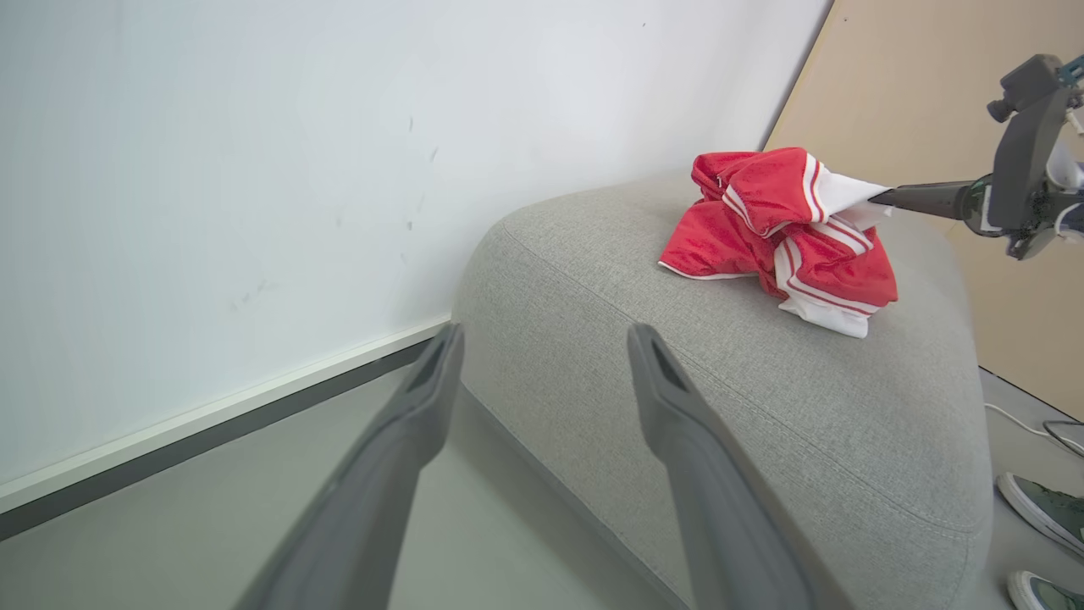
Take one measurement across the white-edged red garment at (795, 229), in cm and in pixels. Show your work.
Real span: about 12.7 cm
Edges: (772, 294), (820, 163)
Apparent span = sqrt((820 - 772)^2 + (294 - 163)^2) = 140 px
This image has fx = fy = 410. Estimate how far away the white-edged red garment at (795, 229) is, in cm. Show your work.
Depth = focal length * real span / apparent span = 410 * 12.7 / 140 = 37.2 cm
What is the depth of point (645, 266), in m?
0.415
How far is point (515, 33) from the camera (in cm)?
50.0
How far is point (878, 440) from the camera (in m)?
0.305
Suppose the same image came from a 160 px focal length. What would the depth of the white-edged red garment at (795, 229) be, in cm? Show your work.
Depth = focal length * real span / apparent span = 160 * 12.7 / 140 = 14.5 cm
